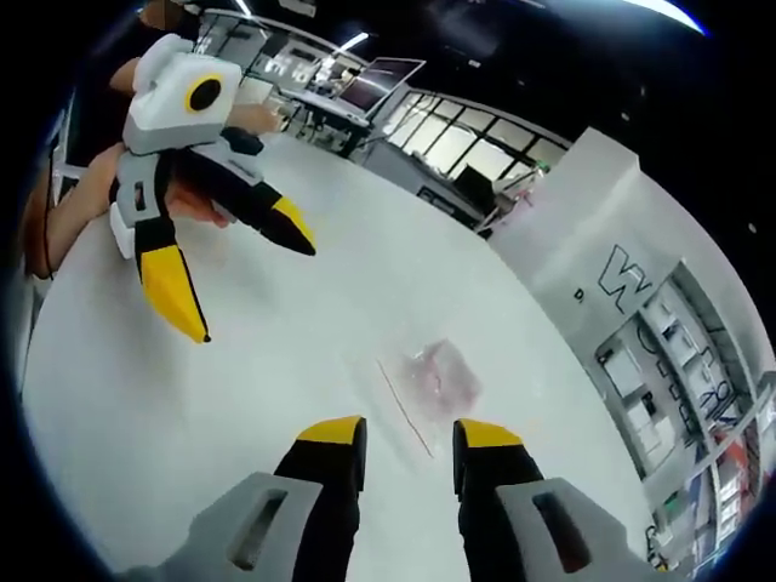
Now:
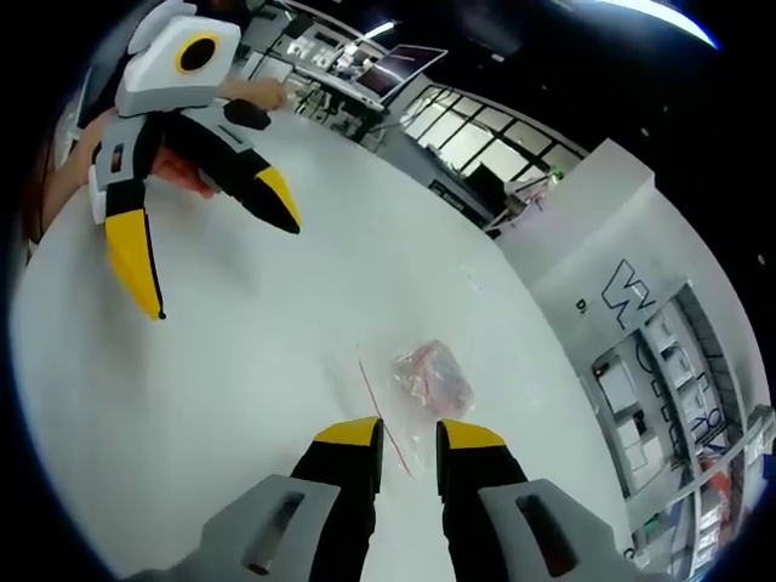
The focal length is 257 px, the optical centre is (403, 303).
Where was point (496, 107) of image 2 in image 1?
[477, 107]
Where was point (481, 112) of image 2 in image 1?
[463, 113]
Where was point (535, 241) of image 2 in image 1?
[527, 237]
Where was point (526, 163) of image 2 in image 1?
[512, 160]
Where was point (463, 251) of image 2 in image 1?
[459, 255]
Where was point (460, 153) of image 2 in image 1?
[445, 157]
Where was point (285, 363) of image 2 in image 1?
[313, 371]
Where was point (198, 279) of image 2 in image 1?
[222, 302]
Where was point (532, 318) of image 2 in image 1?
[531, 312]
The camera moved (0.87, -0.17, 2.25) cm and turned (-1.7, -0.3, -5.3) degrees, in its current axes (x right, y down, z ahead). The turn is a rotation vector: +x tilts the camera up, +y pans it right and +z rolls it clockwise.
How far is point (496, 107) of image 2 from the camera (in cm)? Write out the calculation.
In image 1: (477, 107)
Lens distortion: too large to triangulate
Depth by eye ~ 373.8 cm
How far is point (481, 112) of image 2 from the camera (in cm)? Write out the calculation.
In image 1: (463, 113)
Lens distortion: too large to triangulate
Depth by eye ~ 402.2 cm
